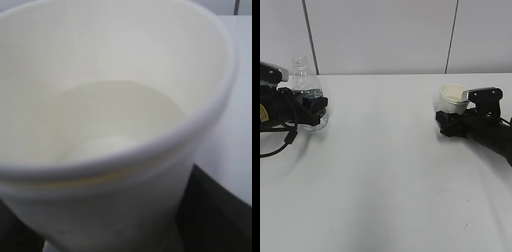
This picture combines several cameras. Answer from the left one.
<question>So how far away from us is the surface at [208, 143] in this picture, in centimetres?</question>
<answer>Around 14.5 cm.</answer>
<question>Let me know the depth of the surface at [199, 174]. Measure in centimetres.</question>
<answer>Estimated at 9.0 cm.</answer>
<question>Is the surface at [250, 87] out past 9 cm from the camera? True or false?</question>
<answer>true</answer>
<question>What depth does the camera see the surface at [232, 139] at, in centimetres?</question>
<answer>About 14.6 cm from the camera.</answer>
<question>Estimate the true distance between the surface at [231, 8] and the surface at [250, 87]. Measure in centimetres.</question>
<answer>About 12.6 cm.</answer>
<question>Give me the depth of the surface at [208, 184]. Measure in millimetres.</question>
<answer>86 mm or so.</answer>
